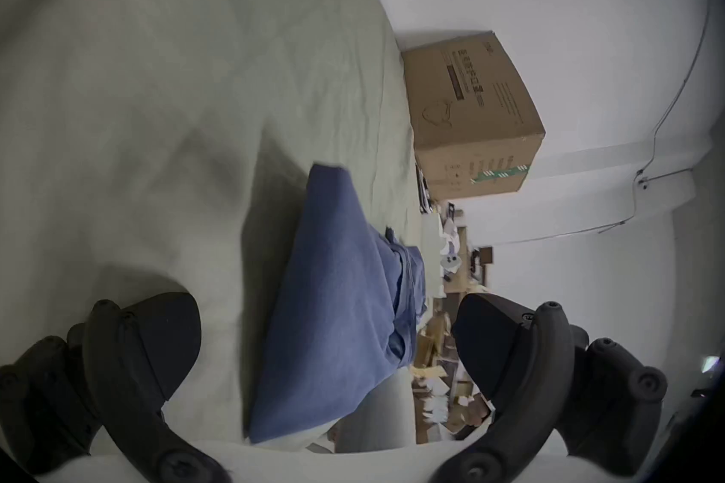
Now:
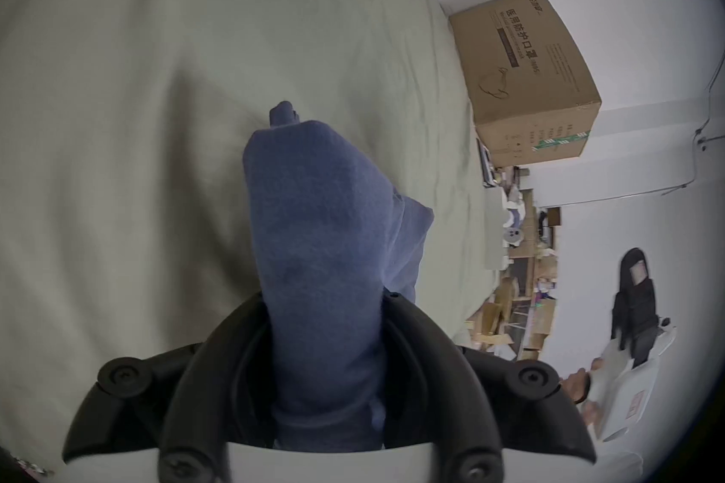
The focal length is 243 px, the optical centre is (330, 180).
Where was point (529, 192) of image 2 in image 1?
[463, 229]
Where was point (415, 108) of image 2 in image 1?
[357, 94]
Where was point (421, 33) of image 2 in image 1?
[373, 43]
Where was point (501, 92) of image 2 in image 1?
[443, 122]
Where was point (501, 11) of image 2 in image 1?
[452, 51]
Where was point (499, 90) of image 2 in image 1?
[442, 120]
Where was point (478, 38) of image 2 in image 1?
[427, 72]
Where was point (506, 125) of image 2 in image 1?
[446, 154]
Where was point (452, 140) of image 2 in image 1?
[392, 148]
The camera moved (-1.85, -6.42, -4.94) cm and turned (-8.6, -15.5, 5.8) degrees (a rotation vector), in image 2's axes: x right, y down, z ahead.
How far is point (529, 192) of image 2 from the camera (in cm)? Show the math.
Same point in image 1: (463, 229)
Lens distortion: too large to triangulate
Depth: about 142.7 cm
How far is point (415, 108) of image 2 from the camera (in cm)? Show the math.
Same point in image 1: (357, 94)
Lens distortion: small
Corrected for the turn = (357, 94) rotated by (8.6, 15.5, -5.8) degrees = (420, 36)
Disparity in y = 36 - 108 = -72 px
Pixels from centre = 36 - 180 = -144 px
Depth = (focal length * move down - pixels from centre * move ahead) / disparity = (243 * (-6.42) - (-144) * (-4.94)) / (-72) = (-1560.06 - 711.36) / (-72) = -2271.42 / (-72) = 31.5 cm
